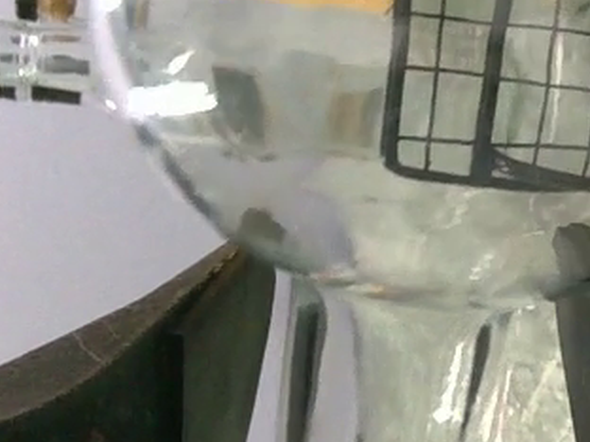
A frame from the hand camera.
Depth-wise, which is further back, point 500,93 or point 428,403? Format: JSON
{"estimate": "point 428,403"}
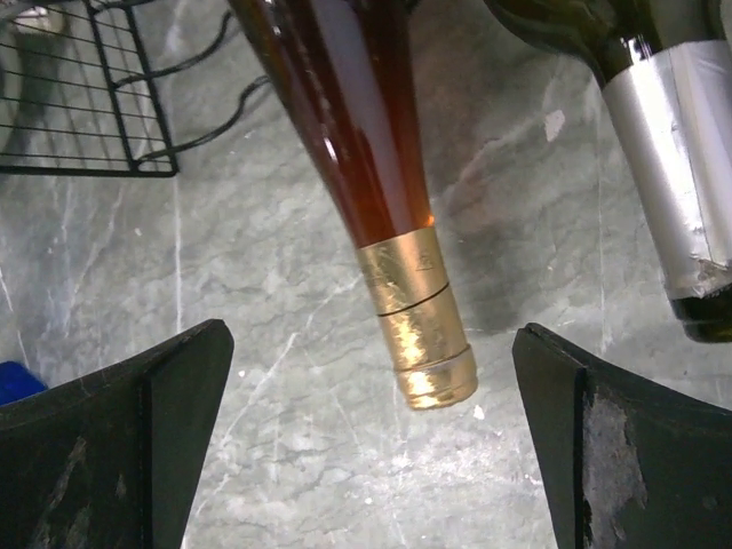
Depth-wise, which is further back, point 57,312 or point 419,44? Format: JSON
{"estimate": "point 57,312"}
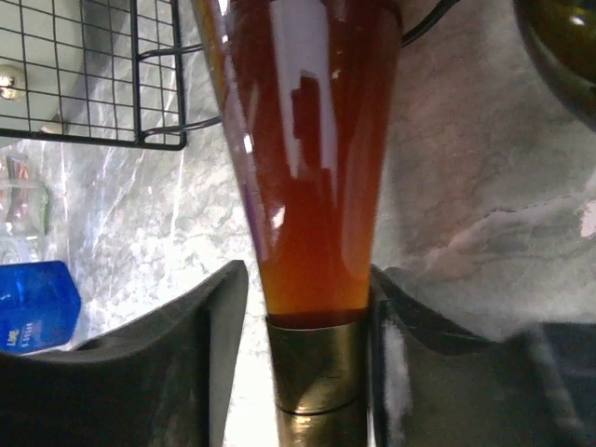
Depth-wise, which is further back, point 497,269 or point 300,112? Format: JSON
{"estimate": "point 497,269"}
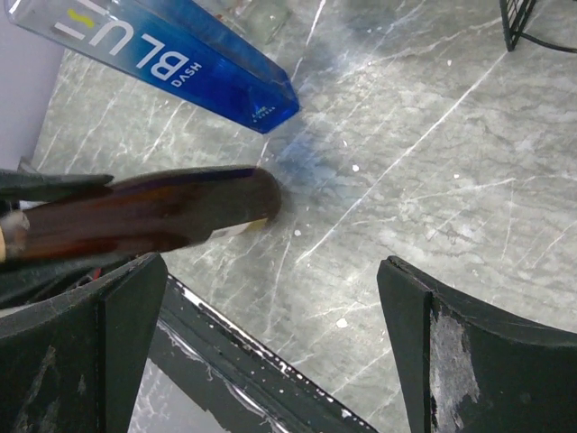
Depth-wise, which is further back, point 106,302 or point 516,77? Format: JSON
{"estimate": "point 516,77"}
